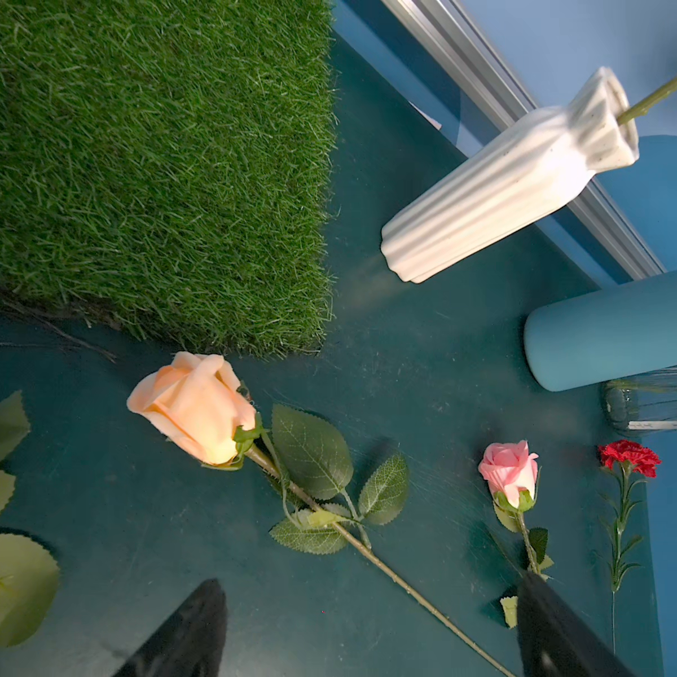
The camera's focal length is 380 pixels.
From the camera's perspective, should a hand pushing the white ribbed vase sideways away from the gripper start on its right or left side?
left

Which way should the wrist camera pan, right or left, to push the white ribbed vase out of the image soonest?
left

